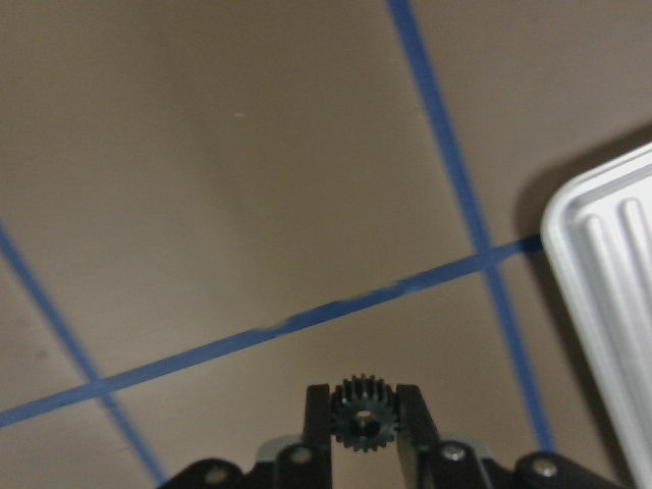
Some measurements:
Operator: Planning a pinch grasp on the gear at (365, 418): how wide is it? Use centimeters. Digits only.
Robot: 2
